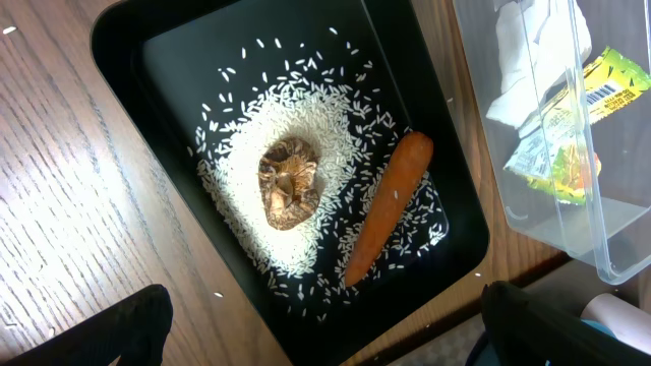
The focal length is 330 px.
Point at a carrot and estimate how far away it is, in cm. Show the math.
Position in the image: (405, 169)
Edge pixels: (347, 286), (423, 134)
Size in the image = sqrt((423 - 347)^2 + (286 - 134)^2) = 170 px
Physical size: about 13.6 cm
Distance from the camera = focal length * physical size / size in the image = 330 * 13.6 / 170 = 26.4 cm
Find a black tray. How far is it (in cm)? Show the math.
Position in the image: (378, 23)
Edge pixels: (190, 207), (426, 53)
Size in the image = sqrt((426 - 190)^2 + (207 - 53)^2) = 282 px
Physical size: about 19.6 cm
Distance from the camera = focal length * physical size / size in the image = 330 * 19.6 / 282 = 22.9 cm
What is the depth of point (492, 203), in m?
0.323
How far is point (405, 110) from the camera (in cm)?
27.1
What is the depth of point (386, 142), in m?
0.271
